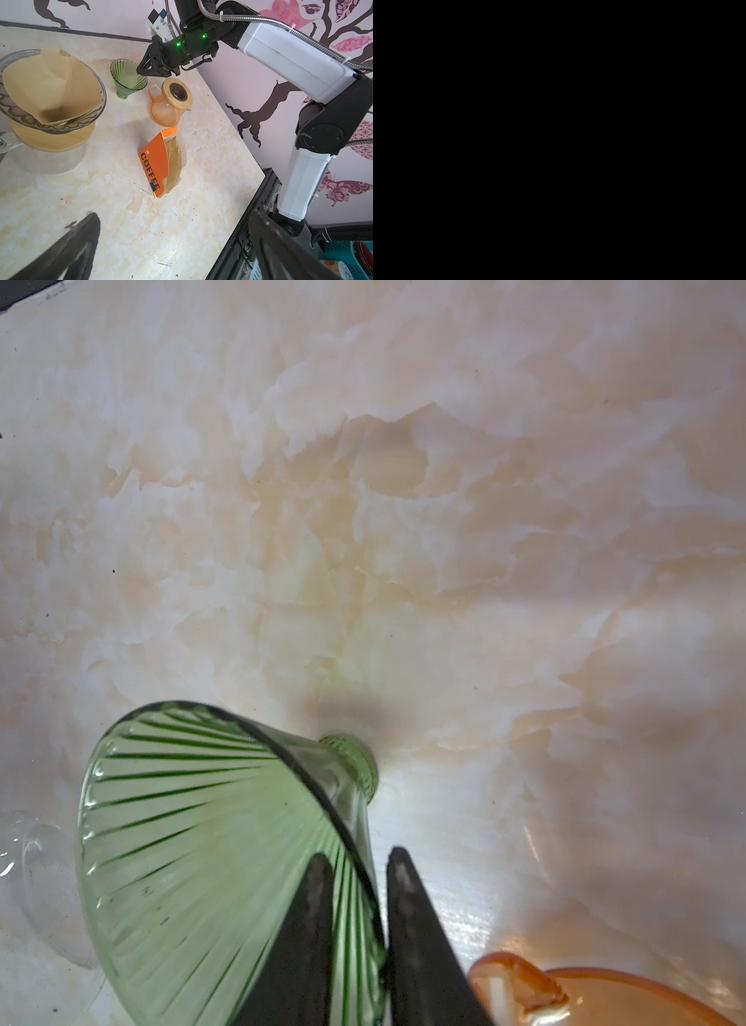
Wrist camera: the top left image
the wooden lid @ (173, 102) observed depth - 0.408 m
Euclidean distance the wooden lid @ (173, 102) to the point at (316, 11) - 0.558 m
nearer to lens (the point at (212, 25) / the brown paper coffee filter @ (49, 82)) - the brown paper coffee filter @ (49, 82)
the point at (131, 197) camera depth - 0.345 m
the point at (20, 132) depth value - 0.177 m
the point at (7, 103) distance to camera - 0.137 m
the point at (164, 42) vs the point at (316, 11) farther - the point at (316, 11)
depth at the point at (139, 201) - 0.352 m
